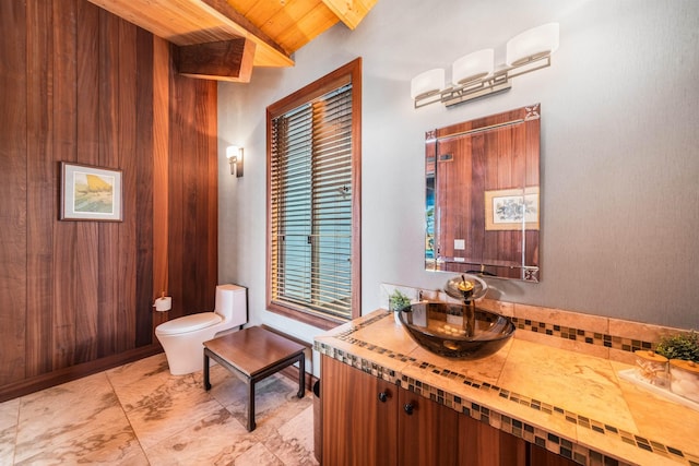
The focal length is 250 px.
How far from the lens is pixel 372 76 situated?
5.49 feet

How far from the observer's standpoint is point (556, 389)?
0.78 m

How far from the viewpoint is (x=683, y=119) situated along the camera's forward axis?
871 mm

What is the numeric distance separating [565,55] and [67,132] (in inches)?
135

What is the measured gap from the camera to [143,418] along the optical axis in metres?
1.69

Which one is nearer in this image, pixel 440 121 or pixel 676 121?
pixel 676 121

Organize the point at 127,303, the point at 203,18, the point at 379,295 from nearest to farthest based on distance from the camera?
the point at 379,295 → the point at 203,18 → the point at 127,303

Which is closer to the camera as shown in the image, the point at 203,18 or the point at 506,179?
the point at 506,179

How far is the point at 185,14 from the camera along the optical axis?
200 cm

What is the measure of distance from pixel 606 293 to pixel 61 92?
12.6ft

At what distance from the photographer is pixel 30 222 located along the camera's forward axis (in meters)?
1.95

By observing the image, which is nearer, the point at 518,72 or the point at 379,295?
the point at 518,72

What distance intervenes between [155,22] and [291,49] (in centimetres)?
124

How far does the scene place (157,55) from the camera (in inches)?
102

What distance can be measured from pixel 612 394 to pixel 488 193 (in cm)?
83

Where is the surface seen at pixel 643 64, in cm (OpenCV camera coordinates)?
(109, -62, 93)

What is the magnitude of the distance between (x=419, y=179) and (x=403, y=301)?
28.1 inches

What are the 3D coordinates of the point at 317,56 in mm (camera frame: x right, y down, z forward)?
(-261, -1432, 2029)

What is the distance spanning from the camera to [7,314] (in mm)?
1870

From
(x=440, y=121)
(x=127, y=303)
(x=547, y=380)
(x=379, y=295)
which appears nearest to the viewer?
(x=547, y=380)

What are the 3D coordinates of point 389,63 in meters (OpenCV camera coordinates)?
(0.25, -1.08, 1.60)

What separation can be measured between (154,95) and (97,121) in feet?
1.94

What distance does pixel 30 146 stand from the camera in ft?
6.37
